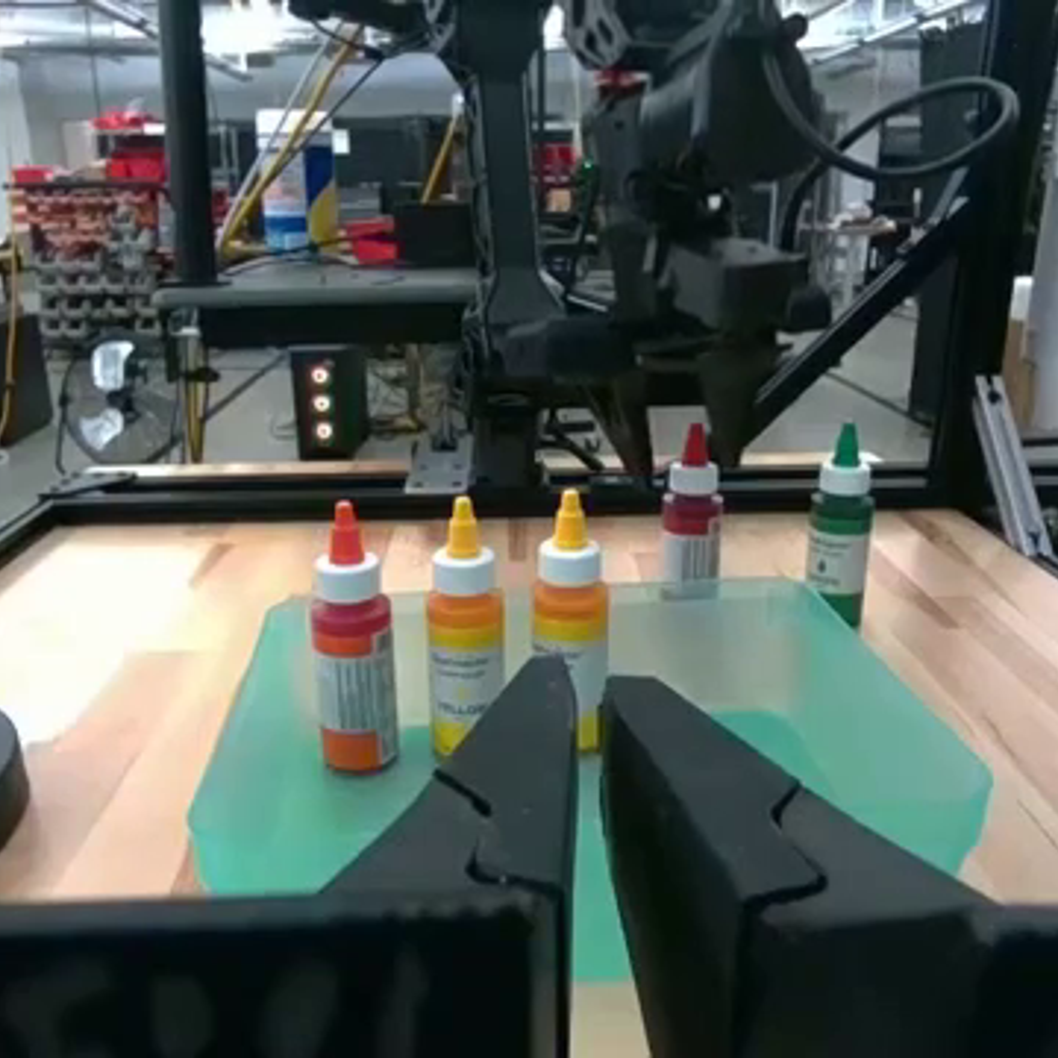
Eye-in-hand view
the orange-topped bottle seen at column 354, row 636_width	1.3 in
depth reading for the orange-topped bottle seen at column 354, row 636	16.6 in
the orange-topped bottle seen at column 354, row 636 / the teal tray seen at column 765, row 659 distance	8.4 in
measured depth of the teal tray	19.4 in
